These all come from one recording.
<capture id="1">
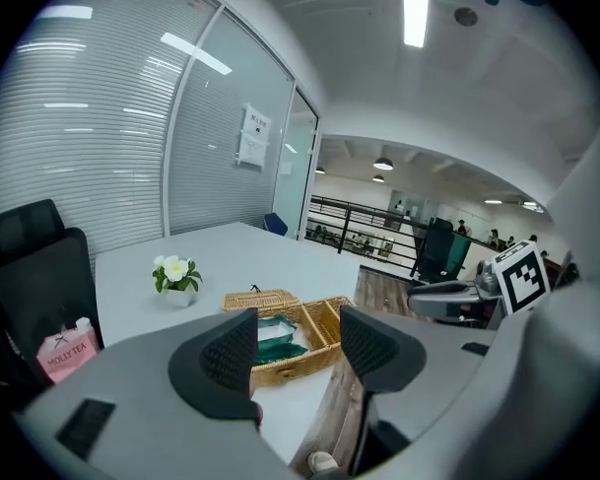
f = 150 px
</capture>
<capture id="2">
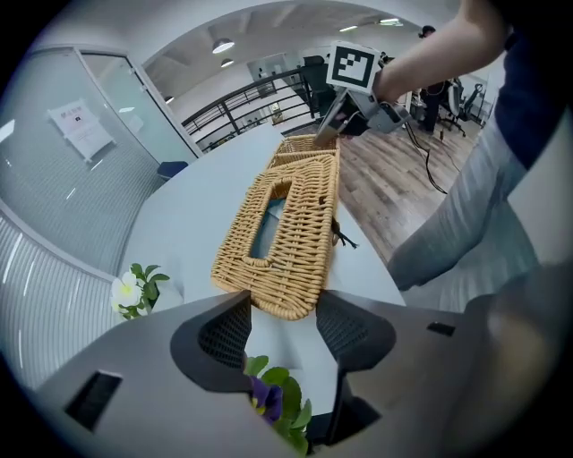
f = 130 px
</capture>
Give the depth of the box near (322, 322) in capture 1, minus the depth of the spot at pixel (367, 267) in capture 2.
0.17 meters
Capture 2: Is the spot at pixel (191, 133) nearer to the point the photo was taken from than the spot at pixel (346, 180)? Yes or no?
no
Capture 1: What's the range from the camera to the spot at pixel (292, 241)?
around 0.97 meters
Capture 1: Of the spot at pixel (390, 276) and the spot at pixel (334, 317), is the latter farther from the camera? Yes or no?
no
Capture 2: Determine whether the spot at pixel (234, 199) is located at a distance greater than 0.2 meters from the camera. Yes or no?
yes
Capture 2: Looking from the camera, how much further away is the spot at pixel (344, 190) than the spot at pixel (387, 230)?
around 0.28 meters
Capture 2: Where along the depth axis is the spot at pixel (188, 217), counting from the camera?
around 0.38 meters
